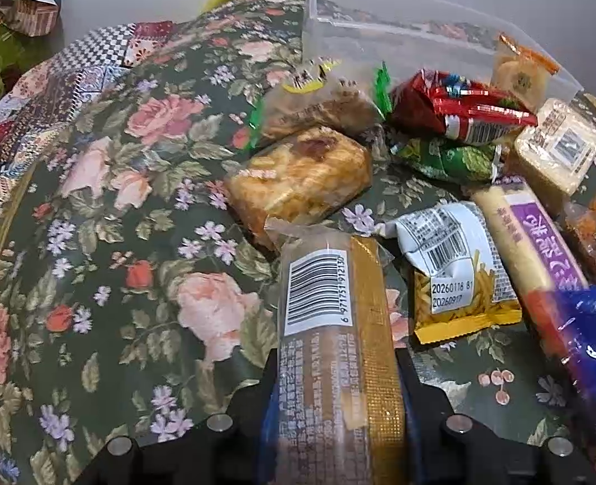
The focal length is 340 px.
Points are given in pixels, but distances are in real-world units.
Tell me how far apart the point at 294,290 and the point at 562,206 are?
0.648 feet

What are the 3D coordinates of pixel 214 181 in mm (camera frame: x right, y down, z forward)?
(-55, -40, 219)

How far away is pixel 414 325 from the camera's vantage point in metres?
0.141

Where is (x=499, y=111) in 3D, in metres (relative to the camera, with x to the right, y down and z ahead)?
(0.118, -0.083, 0.171)

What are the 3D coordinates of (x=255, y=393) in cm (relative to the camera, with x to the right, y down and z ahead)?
(-1.3, 4.2, 9.1)

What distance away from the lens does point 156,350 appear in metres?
0.146

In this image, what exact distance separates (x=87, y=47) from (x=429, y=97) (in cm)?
88.4

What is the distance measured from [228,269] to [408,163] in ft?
0.421

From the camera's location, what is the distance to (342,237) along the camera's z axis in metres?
0.126

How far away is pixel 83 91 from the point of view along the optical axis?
0.645 metres

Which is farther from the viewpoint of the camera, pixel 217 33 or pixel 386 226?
pixel 217 33

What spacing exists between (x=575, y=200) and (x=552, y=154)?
7.1 cm

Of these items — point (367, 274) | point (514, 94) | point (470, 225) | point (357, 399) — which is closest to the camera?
point (357, 399)

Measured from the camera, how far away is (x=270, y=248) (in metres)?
0.184

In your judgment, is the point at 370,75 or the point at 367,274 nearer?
the point at 367,274

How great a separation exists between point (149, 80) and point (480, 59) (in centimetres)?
28.8

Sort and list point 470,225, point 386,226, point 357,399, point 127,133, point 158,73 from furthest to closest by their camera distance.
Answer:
point 158,73 > point 127,133 > point 386,226 > point 470,225 > point 357,399

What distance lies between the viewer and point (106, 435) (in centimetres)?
12.4

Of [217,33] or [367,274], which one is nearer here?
[367,274]

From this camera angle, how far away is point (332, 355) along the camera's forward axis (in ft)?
0.300

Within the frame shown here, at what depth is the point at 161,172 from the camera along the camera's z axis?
0.740 feet

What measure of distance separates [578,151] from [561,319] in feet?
0.477

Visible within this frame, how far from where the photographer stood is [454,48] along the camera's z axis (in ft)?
0.687
